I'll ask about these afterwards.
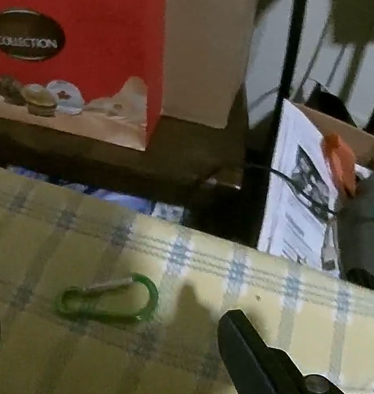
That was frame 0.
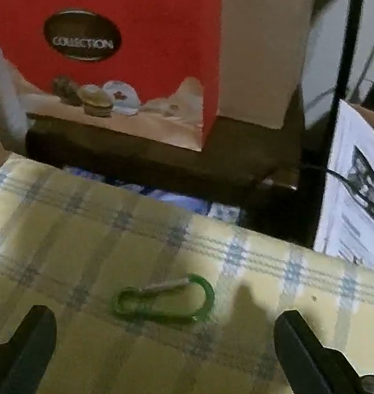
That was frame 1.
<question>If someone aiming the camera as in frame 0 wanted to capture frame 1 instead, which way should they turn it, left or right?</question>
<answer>Left.</answer>
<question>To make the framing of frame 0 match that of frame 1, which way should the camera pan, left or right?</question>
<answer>Left.</answer>
